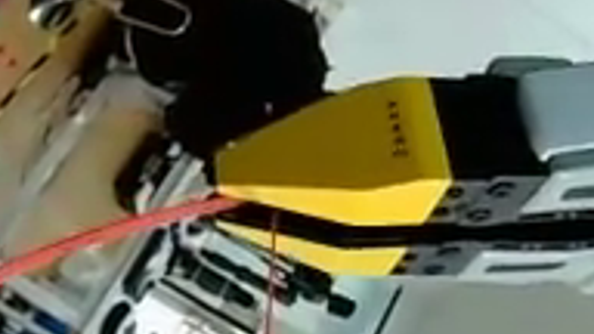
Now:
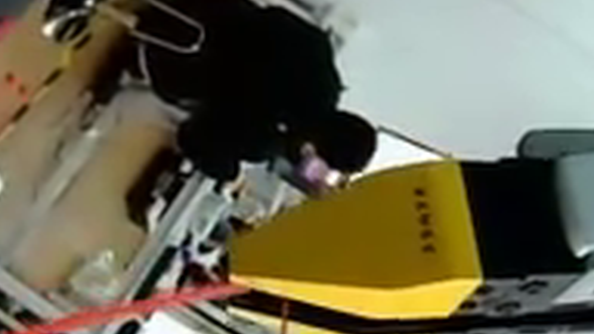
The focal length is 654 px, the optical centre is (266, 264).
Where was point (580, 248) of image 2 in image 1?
[543, 153]
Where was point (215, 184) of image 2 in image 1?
[202, 165]
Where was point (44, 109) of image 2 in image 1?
[32, 95]
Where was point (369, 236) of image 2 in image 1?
[344, 143]
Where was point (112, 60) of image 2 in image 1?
[99, 45]
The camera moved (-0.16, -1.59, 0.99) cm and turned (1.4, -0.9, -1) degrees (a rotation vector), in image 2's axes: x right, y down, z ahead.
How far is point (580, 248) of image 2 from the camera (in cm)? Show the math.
In image 1: (543, 153)
Lens distortion: too large to triangulate
Estimated depth ≈ 11.3 cm
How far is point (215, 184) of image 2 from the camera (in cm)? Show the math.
In image 1: (202, 165)
Lens distortion: small
With the camera's turn undone = (202, 165) rotated by (-1.4, 0.9, 1) degrees = (214, 180)
Parallax in y = 180 − 184 = -4 px, too small to triangulate
Estimated depth ≈ 212.5 cm
